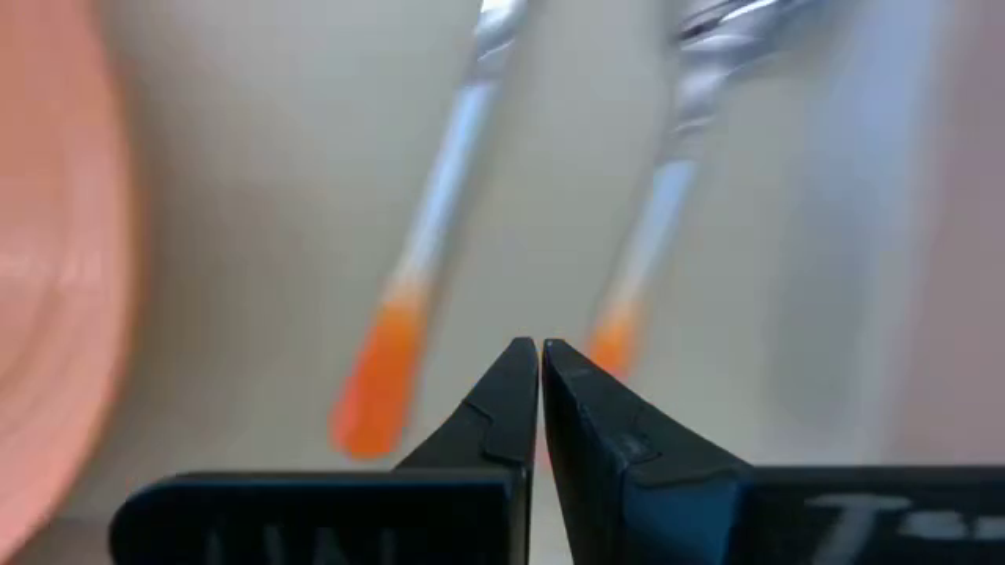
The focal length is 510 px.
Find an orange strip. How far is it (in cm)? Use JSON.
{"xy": [371, 408], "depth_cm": 16.2}
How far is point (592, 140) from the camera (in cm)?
14.7
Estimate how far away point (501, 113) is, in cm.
14.4
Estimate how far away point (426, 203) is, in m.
0.15
